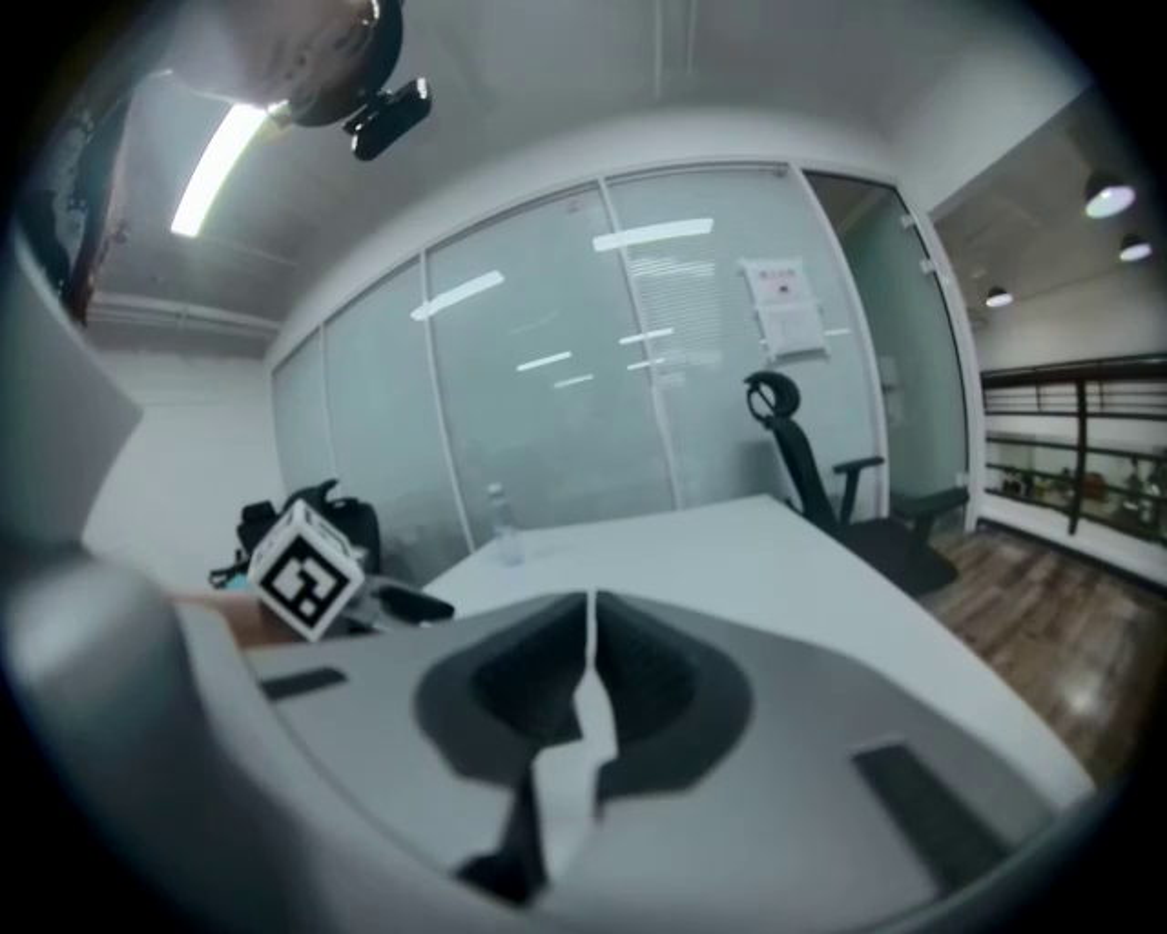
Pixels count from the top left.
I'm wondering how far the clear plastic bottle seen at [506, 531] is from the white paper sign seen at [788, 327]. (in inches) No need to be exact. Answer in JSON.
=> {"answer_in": 55}
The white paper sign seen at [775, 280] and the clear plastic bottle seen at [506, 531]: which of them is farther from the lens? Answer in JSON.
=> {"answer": "white paper sign"}
